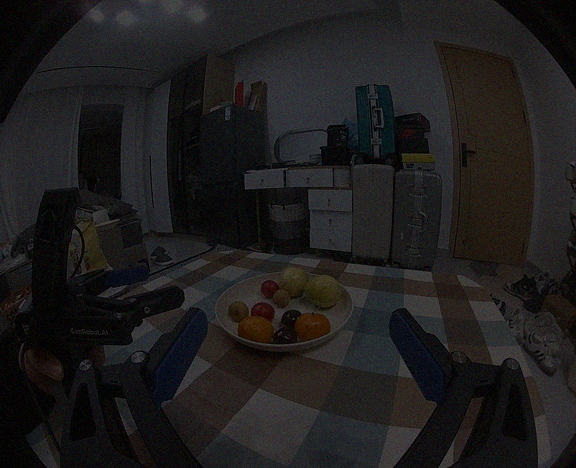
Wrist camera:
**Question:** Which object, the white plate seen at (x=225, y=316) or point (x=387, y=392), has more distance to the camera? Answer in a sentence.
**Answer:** The white plate seen at (x=225, y=316) is farther.

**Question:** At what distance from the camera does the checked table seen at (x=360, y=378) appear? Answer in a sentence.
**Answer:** The camera is 0.22m from the checked table seen at (x=360, y=378).

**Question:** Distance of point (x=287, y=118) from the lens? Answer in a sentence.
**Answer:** It's roughly 2.41m from the lens.

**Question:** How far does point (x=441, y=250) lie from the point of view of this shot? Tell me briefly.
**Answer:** Roughly 2.10m.

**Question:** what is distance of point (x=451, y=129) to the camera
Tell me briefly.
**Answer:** Approximately 1.71m.

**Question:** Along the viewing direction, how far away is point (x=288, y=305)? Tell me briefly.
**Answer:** 0.39m or so.

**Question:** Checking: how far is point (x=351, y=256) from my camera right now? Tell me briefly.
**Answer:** Roughly 2.00m.

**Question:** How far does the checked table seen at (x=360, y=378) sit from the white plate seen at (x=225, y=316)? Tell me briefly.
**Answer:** Around 0.22m.

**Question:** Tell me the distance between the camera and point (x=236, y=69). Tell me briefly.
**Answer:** About 2.42m.

